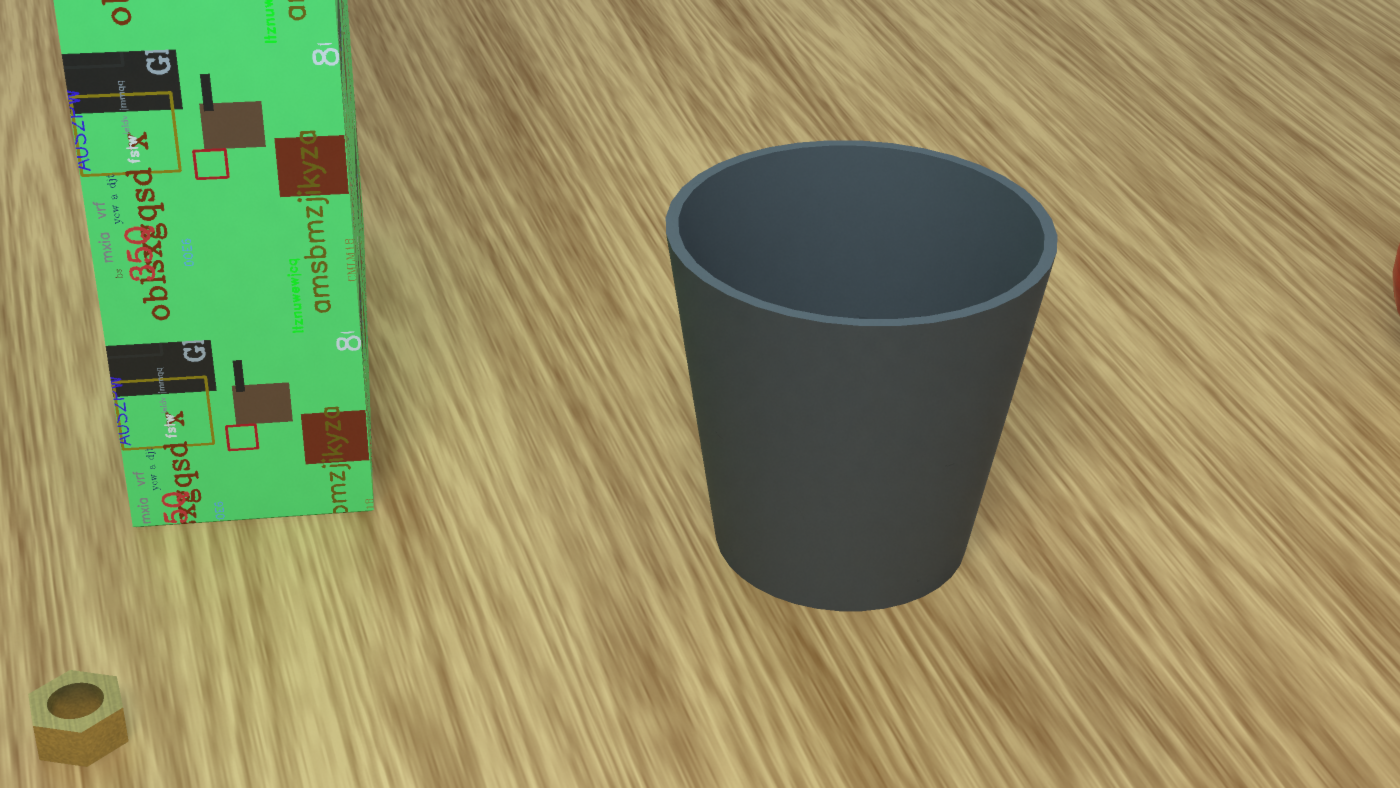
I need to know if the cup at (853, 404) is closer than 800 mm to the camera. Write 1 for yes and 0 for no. 1
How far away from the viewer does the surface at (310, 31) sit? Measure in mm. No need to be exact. 485 mm
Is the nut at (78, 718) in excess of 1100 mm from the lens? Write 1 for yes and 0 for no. 0
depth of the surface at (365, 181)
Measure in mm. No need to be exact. 714 mm
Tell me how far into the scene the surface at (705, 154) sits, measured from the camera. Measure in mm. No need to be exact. 735 mm
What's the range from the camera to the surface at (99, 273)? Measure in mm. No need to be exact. 510 mm
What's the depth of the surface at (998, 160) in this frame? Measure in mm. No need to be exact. 736 mm
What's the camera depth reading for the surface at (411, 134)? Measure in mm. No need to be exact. 744 mm
